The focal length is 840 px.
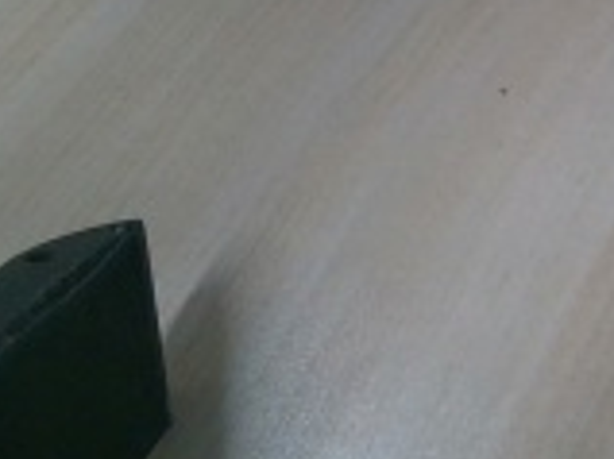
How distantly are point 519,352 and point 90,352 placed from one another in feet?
0.164

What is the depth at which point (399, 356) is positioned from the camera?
4.14 inches

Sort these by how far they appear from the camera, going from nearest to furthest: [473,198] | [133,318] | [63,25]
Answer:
[133,318] < [473,198] < [63,25]

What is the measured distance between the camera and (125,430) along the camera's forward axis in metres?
0.088

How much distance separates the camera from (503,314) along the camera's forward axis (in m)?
0.105

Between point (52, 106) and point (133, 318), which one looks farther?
point (52, 106)

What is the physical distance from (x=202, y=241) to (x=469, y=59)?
0.151 feet

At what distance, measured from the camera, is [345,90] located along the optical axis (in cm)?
12.4

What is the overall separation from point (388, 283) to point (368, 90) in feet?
0.100

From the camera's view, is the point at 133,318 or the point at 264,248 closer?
the point at 133,318

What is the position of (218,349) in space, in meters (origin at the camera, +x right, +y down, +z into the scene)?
(-0.010, 0.015, 0.110)

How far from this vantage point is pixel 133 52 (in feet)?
0.436

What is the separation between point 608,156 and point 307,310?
0.152 ft

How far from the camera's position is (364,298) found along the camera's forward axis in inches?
4.31

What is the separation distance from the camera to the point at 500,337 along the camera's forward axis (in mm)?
104

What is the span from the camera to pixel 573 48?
0.393 ft

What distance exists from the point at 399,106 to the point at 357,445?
48 mm

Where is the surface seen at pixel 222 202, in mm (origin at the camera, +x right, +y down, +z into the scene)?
(-11, -4, 119)

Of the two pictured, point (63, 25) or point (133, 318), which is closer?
point (133, 318)

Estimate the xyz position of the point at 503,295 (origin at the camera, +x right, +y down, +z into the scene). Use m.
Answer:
(0.025, 0.009, 0.106)

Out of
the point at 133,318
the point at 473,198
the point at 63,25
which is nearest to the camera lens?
the point at 133,318

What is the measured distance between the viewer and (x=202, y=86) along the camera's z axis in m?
0.128
